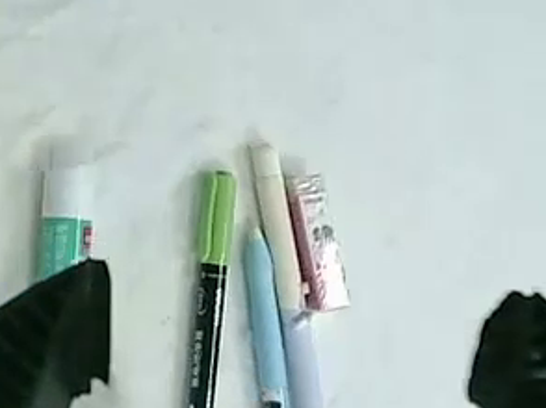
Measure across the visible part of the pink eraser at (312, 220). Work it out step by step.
True span ≈ 5.9 cm
Edges: (304, 173), (329, 309)
Span in pixels = √((329 − 304)² + (309 − 173)²) = 138 px
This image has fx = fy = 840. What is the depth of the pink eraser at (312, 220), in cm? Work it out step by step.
Depth = focal length × true span ÷ span in pixels = 840 × 5.9 ÷ 138 = 35.9 cm
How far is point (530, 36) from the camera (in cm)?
44.0
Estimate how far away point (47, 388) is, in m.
0.107
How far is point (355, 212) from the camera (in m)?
0.383
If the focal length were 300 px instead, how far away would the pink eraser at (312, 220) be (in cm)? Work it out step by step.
Depth = focal length × true span ÷ span in pixels = 300 × 5.9 ÷ 138 = 12.8 cm
